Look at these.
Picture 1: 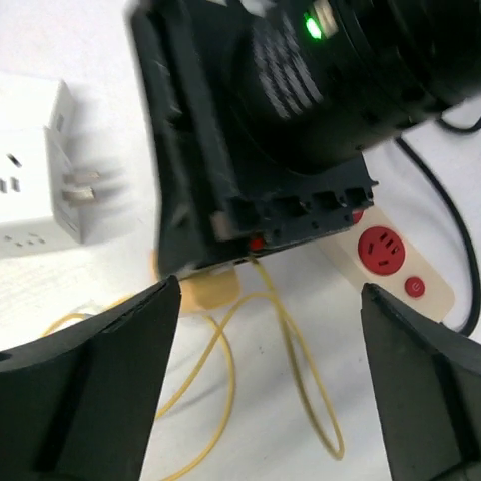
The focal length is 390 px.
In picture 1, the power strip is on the right.
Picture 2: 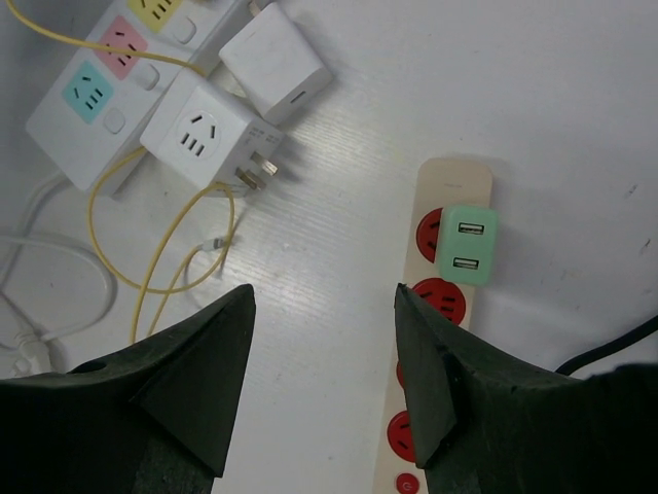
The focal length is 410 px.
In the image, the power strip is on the right.
